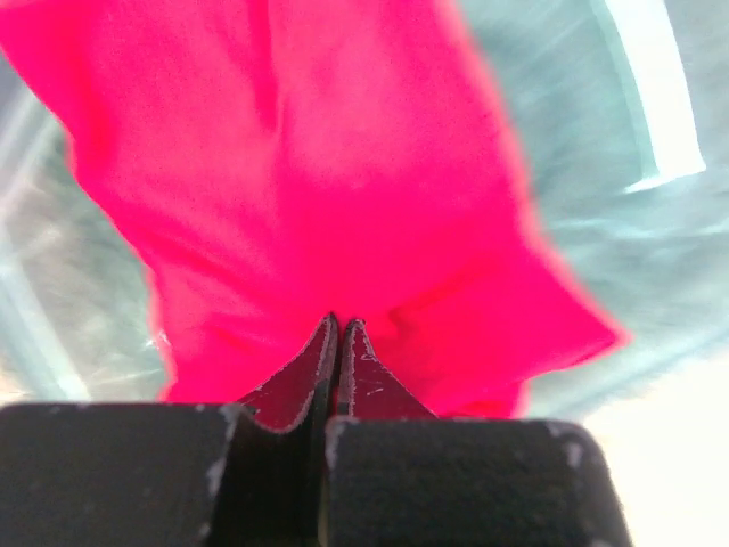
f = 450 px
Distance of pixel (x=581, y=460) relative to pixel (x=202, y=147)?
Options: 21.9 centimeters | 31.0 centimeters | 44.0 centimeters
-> 21.9 centimeters
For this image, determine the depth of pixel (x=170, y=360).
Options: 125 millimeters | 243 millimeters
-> 243 millimeters
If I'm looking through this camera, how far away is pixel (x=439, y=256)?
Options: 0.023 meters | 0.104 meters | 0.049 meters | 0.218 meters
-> 0.218 meters
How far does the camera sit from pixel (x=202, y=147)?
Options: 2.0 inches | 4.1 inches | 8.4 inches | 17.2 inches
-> 8.4 inches
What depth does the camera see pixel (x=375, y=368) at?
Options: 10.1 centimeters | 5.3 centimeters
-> 10.1 centimeters
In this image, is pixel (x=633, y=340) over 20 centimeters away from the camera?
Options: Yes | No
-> Yes
